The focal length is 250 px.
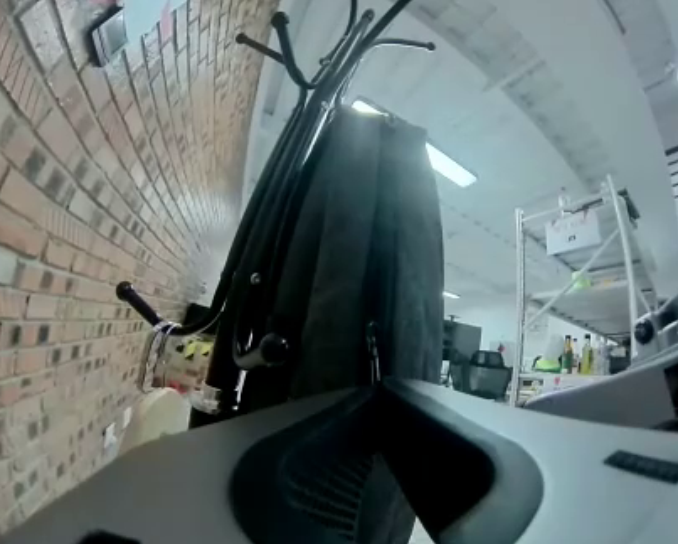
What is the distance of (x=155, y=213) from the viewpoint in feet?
2.918

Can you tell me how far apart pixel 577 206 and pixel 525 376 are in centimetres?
95.7

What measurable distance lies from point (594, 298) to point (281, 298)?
5.006 ft

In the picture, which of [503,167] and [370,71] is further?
[503,167]

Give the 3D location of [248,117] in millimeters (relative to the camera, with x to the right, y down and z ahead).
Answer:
(-669, -1081, 1608)

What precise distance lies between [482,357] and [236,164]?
2963mm

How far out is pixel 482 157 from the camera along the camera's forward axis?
6.471 feet

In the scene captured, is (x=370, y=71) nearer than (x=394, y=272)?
No

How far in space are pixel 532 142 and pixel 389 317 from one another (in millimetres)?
2385

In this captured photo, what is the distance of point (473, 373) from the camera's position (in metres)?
2.335

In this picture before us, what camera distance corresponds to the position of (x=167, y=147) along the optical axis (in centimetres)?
76.7

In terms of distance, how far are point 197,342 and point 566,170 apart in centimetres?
328.1

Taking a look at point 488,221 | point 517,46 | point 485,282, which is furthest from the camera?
point 485,282

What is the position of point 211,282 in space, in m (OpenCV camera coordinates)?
(-1.386, 0.113, 2.665)

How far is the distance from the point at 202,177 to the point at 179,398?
1358 millimetres

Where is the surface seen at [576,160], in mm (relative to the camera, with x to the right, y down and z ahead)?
(2074, -999, 1551)

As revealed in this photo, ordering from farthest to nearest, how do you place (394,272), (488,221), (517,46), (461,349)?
1. (461,349)
2. (488,221)
3. (517,46)
4. (394,272)

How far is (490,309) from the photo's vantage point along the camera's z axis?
14.517 feet

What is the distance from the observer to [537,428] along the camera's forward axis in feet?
0.173

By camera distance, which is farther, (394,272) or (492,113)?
(492,113)

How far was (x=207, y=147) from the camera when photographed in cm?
115.6

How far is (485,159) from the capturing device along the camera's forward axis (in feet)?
6.498

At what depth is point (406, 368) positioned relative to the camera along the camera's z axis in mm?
133
